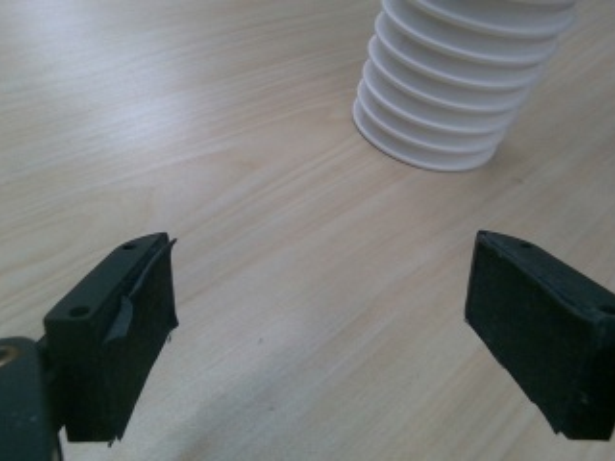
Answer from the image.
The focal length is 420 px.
(1) What's the distance from my viewpoint to the spot at <371, 168> in inches?
Solution: Approximately 8.9 inches.
(2) Please tell me the depth of the spot at <577, 179> as seen from the camera. Measure in inches.
Solution: Approximately 9.7 inches.
(3) Determine the distance from the spot at <371, 168> to the spot at <246, 166>. Measure in inches.
Solution: Approximately 2.6 inches.
